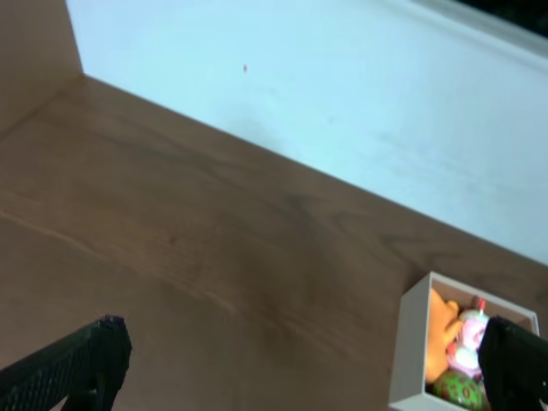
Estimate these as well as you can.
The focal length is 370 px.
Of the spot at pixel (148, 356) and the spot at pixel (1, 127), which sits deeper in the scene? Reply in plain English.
The spot at pixel (1, 127) is the farther one.

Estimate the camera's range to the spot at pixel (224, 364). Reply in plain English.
It's about 0.537 metres away.

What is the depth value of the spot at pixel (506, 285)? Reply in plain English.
0.707 metres.

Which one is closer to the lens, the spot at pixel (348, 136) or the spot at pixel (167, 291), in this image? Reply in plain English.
Should be the spot at pixel (167, 291).

